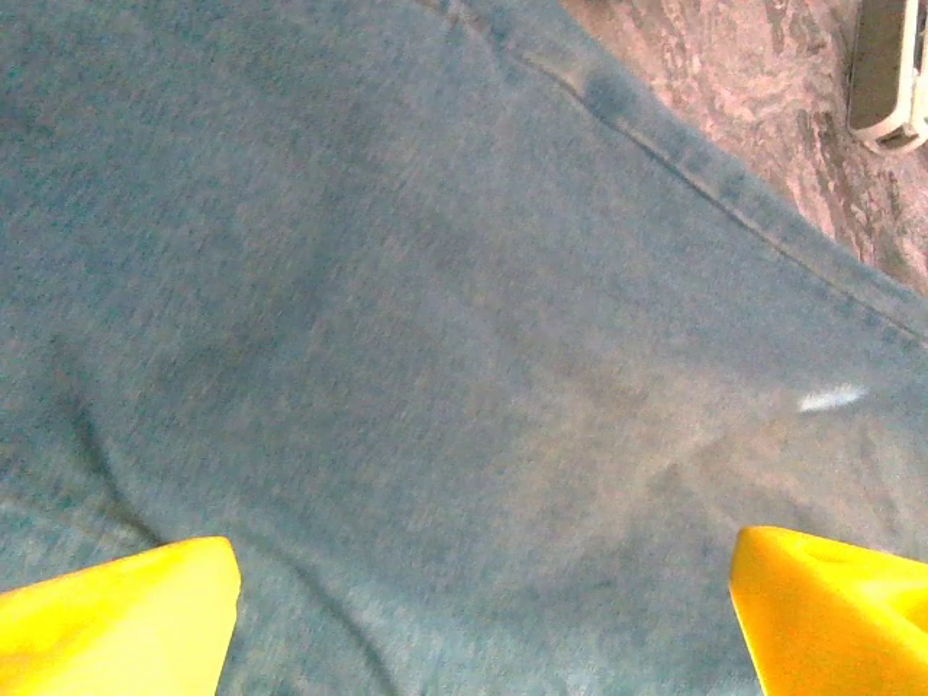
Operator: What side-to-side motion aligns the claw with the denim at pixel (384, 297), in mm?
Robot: 32 millimeters to the left
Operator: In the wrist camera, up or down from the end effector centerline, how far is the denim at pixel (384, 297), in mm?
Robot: 3 millimeters up
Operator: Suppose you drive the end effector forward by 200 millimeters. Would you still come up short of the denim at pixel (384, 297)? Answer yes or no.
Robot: no
